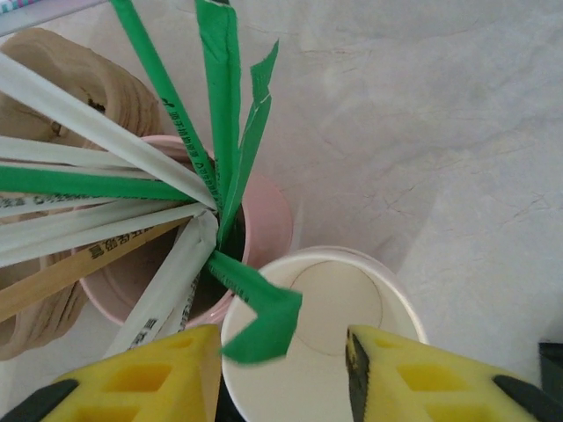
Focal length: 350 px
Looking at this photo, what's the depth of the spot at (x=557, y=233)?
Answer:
approximately 228 mm
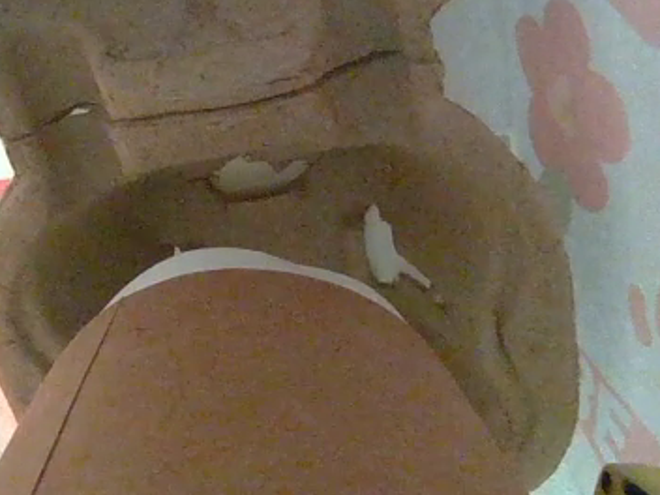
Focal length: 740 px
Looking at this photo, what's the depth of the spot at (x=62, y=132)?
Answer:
approximately 135 mm
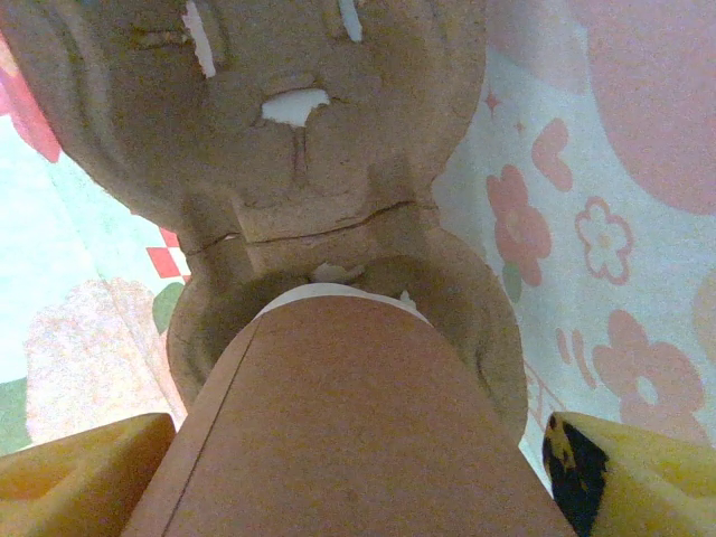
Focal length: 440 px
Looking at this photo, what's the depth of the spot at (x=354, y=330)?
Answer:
approximately 93 mm
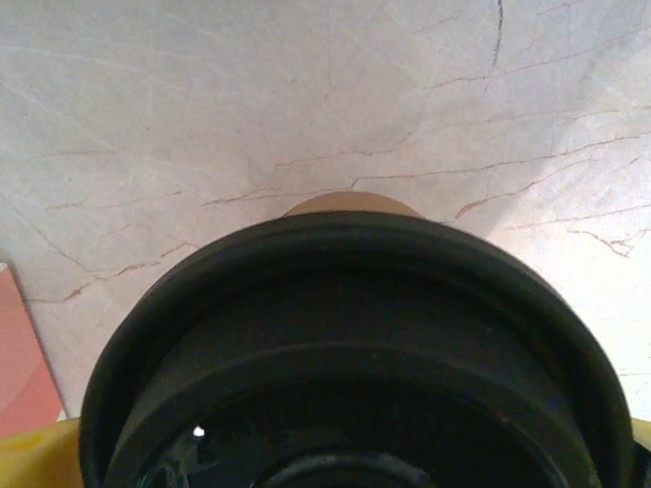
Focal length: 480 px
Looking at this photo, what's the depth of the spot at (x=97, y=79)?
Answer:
approximately 148 mm
